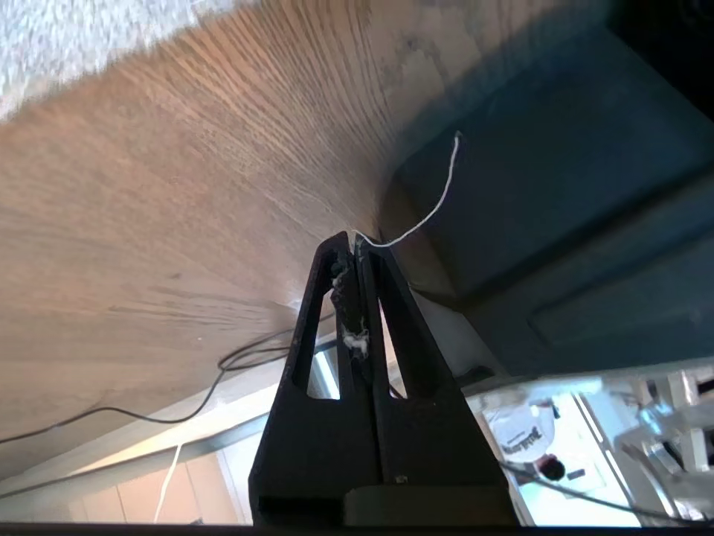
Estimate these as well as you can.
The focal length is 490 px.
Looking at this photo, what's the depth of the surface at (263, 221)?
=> The z-distance from the camera to the surface at (263, 221) is 489 millimetres.
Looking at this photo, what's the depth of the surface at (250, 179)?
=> The z-distance from the camera to the surface at (250, 179) is 406 millimetres.
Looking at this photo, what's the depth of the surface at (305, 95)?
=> The z-distance from the camera to the surface at (305, 95) is 342 millimetres.
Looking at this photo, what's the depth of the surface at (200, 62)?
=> The z-distance from the camera to the surface at (200, 62) is 272 millimetres.
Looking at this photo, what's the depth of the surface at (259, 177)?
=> The z-distance from the camera to the surface at (259, 177) is 411 millimetres.
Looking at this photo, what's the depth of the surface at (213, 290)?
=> The z-distance from the camera to the surface at (213, 290) is 609 millimetres.
